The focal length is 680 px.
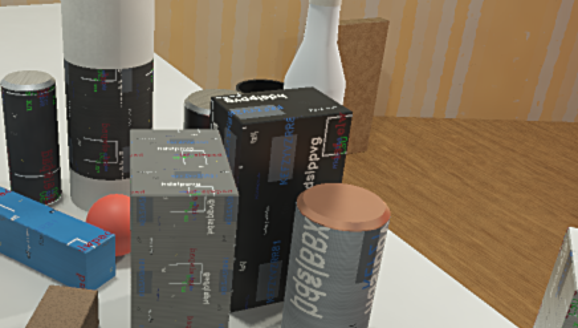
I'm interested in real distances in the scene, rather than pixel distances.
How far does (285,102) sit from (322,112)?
0.102 feet

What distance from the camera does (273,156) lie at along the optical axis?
1.666 feet

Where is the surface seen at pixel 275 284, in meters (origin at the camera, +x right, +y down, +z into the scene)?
(-0.012, 0.101, 0.565)

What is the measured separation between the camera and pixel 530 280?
2414 millimetres

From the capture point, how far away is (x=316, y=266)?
48.1cm

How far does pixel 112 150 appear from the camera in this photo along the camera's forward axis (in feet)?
2.120

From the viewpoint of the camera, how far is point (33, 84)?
61.8 cm

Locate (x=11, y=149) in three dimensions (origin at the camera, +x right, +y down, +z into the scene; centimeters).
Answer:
(-27.5, -1.5, 64.2)

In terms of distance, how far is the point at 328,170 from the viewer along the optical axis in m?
0.539

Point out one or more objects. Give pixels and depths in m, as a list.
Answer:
- can (333, 270): 0.478 m

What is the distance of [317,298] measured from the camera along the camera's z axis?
1.609 ft

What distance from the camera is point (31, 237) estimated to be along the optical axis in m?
0.560
